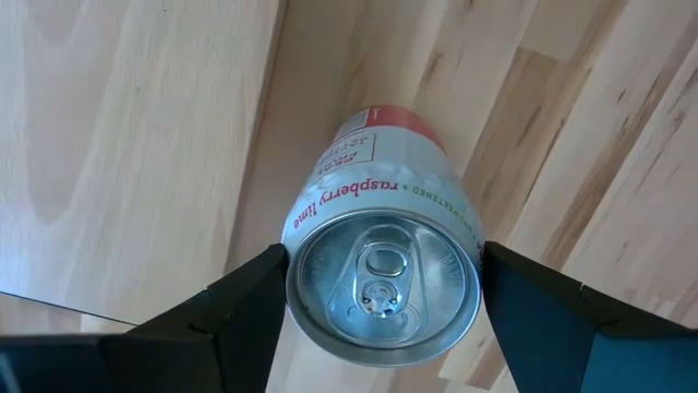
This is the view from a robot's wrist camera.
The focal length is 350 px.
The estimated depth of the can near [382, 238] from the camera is 9.7 cm.
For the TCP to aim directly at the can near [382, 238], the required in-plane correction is 0.2 cm to the left and 1.2 cm up.
